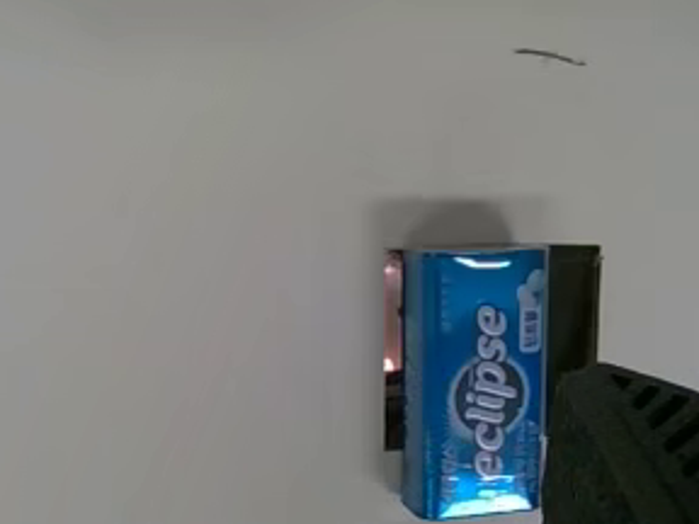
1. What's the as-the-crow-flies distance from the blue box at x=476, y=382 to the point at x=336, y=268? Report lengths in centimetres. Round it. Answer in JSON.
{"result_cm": 5}
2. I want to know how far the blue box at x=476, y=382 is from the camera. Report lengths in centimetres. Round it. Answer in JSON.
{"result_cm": 27}
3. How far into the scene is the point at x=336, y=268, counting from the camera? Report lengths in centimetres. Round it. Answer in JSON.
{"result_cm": 28}
